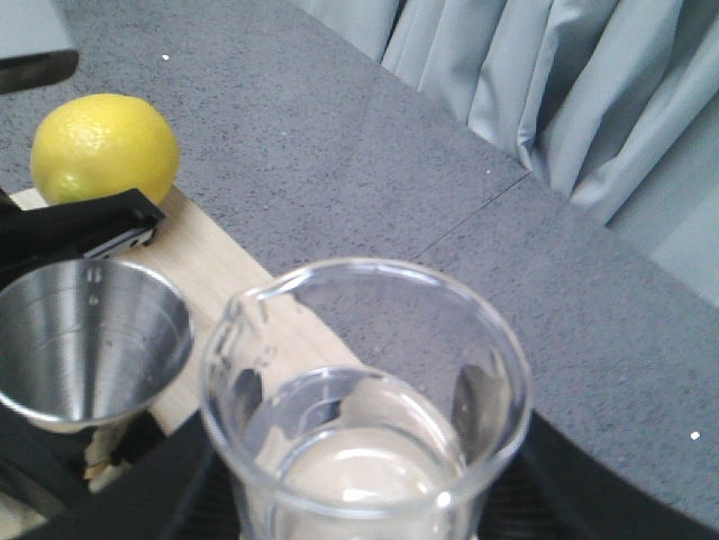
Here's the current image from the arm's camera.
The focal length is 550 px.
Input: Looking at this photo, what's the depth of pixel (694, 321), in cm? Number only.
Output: 45.8
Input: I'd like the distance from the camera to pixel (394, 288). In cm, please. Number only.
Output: 10.0
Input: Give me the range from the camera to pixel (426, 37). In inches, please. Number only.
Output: 21.6
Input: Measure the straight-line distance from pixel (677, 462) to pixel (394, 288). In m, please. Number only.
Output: 0.333
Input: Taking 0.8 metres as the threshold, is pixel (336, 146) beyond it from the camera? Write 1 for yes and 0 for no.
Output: 0
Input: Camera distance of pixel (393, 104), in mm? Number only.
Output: 544
